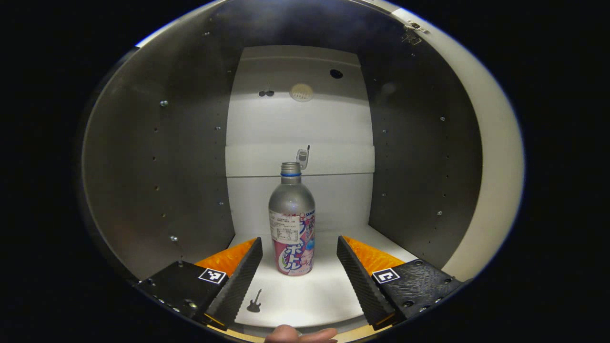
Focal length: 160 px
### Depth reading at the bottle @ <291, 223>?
16.0 centimetres

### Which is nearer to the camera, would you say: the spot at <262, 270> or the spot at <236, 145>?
The spot at <262, 270>

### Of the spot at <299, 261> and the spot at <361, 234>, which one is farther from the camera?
The spot at <361, 234>

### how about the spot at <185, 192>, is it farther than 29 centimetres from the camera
No

